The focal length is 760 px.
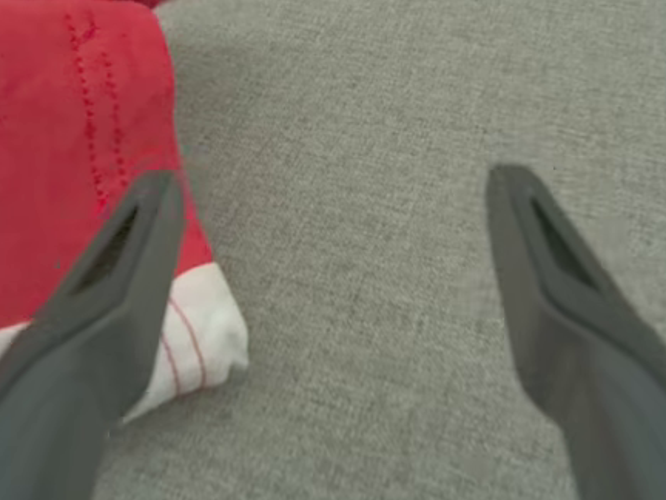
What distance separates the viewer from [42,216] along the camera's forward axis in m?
0.14

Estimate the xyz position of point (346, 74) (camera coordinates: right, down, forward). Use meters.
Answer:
(0.004, -0.052, 0.223)

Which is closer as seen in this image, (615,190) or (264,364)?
(264,364)

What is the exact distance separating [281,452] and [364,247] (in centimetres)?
5.1

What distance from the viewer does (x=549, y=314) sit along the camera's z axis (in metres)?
0.09

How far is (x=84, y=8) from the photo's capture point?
13.9cm

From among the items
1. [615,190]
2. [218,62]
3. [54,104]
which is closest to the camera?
[54,104]

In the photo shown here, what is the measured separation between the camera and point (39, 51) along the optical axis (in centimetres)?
13.2

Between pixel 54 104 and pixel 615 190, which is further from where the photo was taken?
pixel 615 190

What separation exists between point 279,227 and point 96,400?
11.0 cm

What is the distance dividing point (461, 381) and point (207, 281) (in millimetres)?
56

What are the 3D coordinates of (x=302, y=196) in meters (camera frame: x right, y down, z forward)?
(-0.008, -0.014, 0.193)

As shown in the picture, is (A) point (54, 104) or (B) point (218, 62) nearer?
(A) point (54, 104)

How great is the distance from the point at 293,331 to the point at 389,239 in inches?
1.29

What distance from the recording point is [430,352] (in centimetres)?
16.6

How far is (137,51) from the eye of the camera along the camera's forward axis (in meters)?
0.14

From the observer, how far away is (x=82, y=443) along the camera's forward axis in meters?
0.08

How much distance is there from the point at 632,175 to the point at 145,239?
0.472ft

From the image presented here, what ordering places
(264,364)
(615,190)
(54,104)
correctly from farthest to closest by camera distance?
(615,190), (264,364), (54,104)

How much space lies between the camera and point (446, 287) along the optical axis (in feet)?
0.58

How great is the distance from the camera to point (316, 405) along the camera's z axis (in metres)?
0.16

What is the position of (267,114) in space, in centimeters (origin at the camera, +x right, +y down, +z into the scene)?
(-1.9, -3.8, 21.2)

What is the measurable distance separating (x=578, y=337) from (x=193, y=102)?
0.16 metres
